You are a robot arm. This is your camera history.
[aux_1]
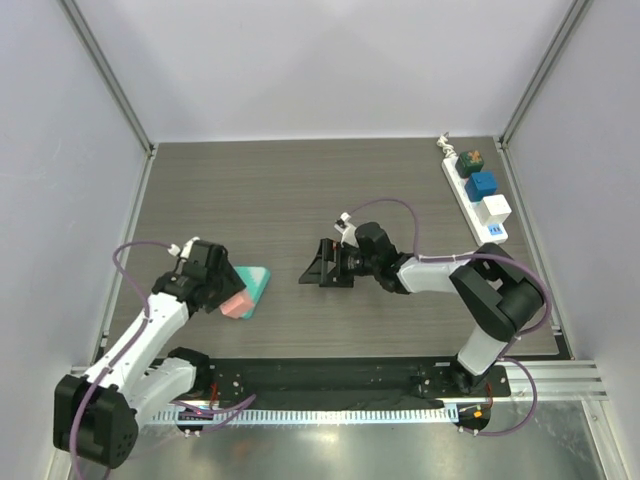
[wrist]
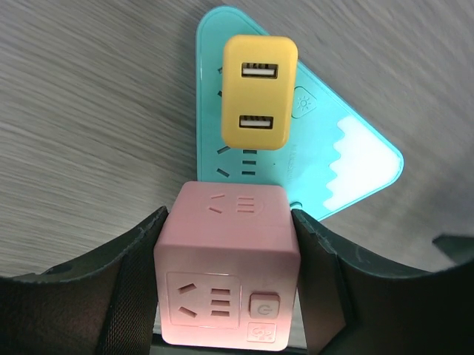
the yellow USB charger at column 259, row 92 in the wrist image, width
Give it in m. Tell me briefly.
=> 0.032 m, roughly.
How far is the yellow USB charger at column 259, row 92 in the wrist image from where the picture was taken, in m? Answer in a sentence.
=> It's about 0.129 m away.
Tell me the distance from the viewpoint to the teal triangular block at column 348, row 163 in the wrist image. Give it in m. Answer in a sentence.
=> The teal triangular block at column 348, row 163 in the wrist image sits about 0.160 m away.
